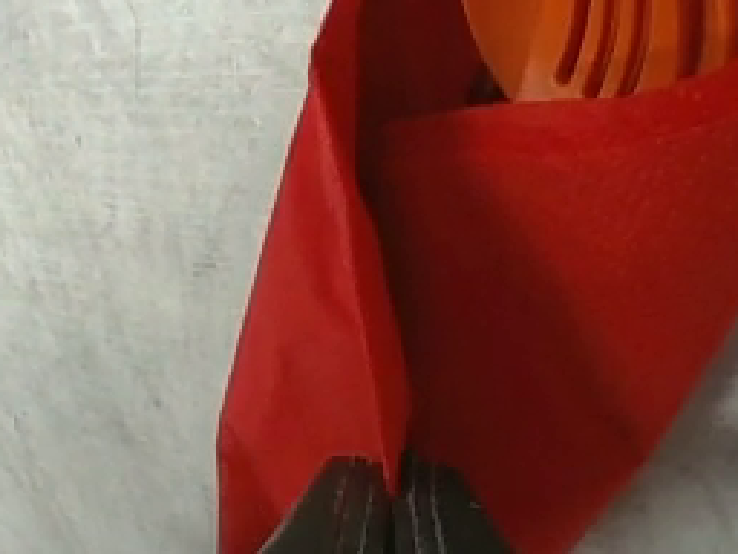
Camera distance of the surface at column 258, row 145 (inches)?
8.7 in.

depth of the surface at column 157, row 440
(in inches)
10.9 in.

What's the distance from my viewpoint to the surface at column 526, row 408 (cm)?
15.8 cm.

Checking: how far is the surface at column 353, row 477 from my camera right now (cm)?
13.0 cm.

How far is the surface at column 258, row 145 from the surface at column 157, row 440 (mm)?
91 mm.

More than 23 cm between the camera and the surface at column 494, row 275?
No.

